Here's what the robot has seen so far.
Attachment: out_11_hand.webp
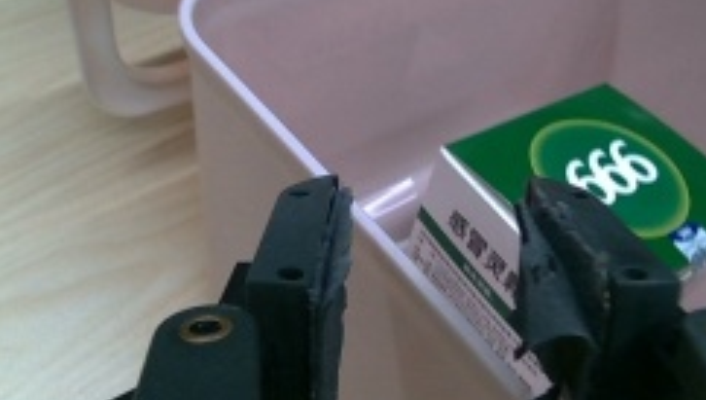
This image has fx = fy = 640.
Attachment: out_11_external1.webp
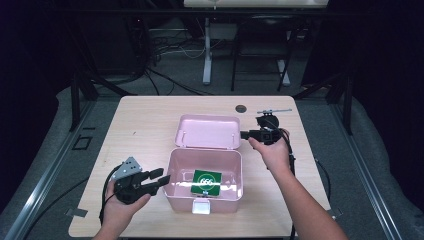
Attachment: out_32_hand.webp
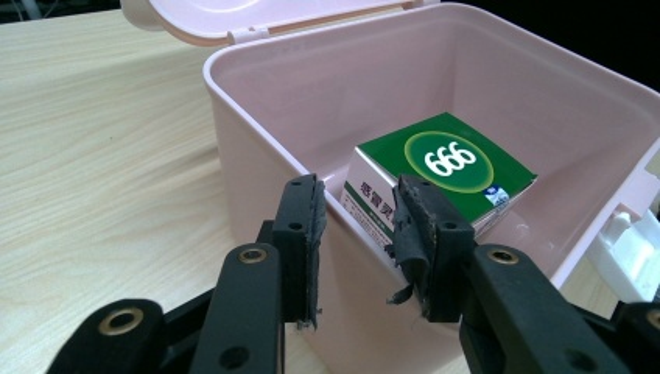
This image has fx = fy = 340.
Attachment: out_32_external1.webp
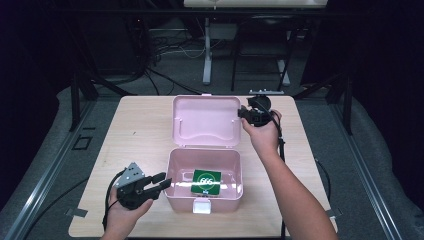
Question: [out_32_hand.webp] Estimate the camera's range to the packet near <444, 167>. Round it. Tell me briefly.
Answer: About 8 inches from the camera.

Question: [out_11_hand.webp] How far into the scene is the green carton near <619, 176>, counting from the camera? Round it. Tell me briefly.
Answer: Estimated at 8 inches.

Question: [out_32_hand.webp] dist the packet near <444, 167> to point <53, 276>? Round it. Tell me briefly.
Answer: Roughly 9 inches in a straight line.

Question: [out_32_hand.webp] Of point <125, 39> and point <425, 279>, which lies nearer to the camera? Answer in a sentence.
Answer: That's point <425, 279>.

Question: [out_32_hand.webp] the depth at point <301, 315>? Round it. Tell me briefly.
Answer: Approximately 3 inches.

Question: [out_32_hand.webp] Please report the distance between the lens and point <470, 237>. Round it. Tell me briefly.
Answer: Around 3 inches.

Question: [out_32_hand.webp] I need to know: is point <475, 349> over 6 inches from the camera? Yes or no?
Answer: no

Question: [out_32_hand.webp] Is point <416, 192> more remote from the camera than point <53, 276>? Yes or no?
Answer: no

